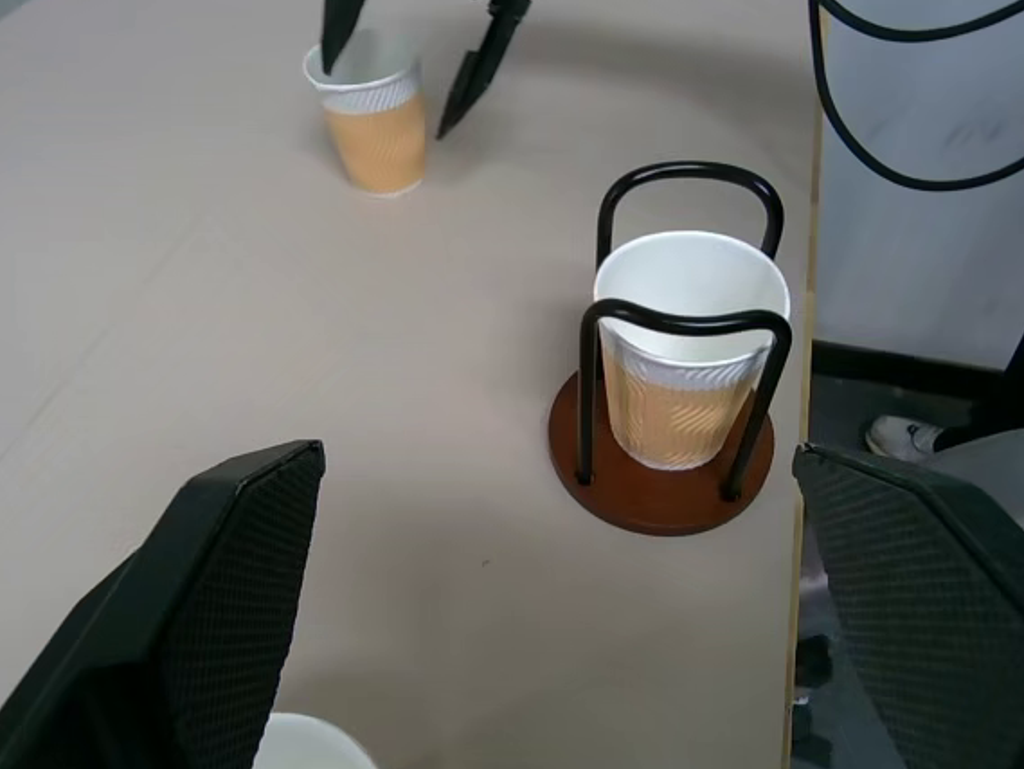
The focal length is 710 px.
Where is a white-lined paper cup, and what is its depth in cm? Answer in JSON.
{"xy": [371, 89], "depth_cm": 41.1}
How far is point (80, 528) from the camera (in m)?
0.350
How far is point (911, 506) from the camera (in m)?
0.076
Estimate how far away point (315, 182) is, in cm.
48.7
